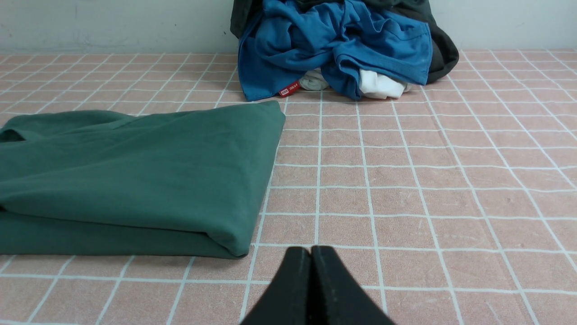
Input: In this picture, how far from the camera is the point at (112, 244)? Tell me briefly.
Output: Maybe 32.4 centimetres.
Input: At what distance from the camera does the point at (198, 17) appear? Tell me briefly.
Output: 73.7 centimetres from the camera.
Input: what is distance of the point at (377, 120) to the camera
Tell me briefly.
Output: 52.4 centimetres or so.
Input: How far back from the lens is the point at (143, 290)? Tell me briefly.
Output: Close to 30.3 centimetres.
Input: Depth to the point at (385, 257), please. Tell me briefly.
Output: The depth is 32.7 centimetres.
